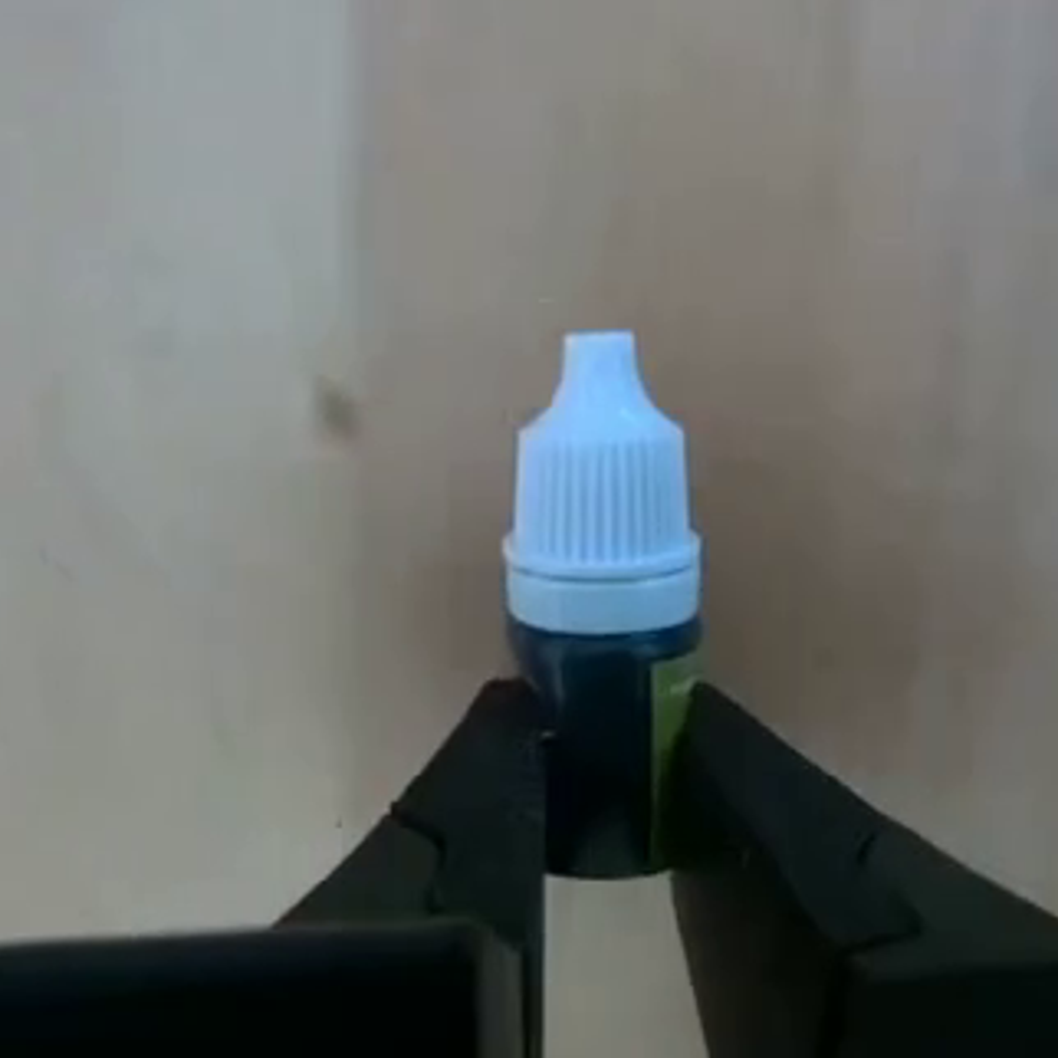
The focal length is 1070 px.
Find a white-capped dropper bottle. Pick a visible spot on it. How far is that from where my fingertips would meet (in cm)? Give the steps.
Where the fingertips would meet: pixel (606, 722), depth ≈ 11.0 cm
White-capped dropper bottle: pixel (606, 553), depth ≈ 8.9 cm
Forward = object depth - fingertip depth = 8.9 - 11.0 = -2.1 cm
Right of the fingertips ≈ -0.2 cm
Down from the fingertips ≈ -1.8 cm
Distance = √(forward² + right² + down²) = √((-2.1)² + (-0.2)² + (-1.8)²) = 2.8 cm
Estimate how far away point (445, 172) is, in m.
0.10
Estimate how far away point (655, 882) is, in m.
0.12
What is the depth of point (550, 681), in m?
0.09
